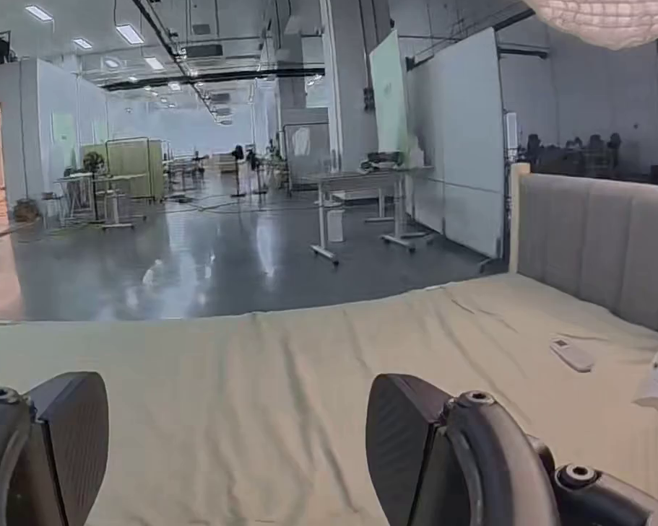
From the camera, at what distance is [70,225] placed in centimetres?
534.6

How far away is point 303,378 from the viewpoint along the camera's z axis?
2.868ft

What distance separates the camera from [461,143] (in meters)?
3.451

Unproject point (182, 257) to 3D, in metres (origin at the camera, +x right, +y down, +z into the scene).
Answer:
(-1.416, -0.029, 3.837)

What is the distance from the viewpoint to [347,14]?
5719mm

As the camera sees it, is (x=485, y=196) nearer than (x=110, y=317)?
No

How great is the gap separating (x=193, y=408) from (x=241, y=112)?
23.462ft

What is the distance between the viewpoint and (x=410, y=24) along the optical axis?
271.75 inches

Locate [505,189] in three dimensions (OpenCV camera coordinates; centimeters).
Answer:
(135.3, -50.3, 294.4)

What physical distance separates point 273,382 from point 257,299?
6.340 ft

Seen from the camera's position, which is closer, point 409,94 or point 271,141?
point 409,94

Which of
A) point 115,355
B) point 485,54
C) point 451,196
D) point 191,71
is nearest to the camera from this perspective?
point 115,355

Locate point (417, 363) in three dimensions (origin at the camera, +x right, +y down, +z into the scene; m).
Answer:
(0.205, 0.228, 0.920)

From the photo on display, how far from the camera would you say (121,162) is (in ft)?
20.477

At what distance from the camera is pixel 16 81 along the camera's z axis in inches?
199.85

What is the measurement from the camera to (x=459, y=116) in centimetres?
338.6

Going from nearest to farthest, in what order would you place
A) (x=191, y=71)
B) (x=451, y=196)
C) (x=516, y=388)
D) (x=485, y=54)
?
(x=516, y=388)
(x=485, y=54)
(x=451, y=196)
(x=191, y=71)

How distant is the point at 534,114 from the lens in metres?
8.450

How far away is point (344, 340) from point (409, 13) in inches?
302.04

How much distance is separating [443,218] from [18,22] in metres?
7.778

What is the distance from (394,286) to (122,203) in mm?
4501

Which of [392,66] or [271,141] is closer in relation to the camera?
[392,66]

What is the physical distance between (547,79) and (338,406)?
33.072 ft
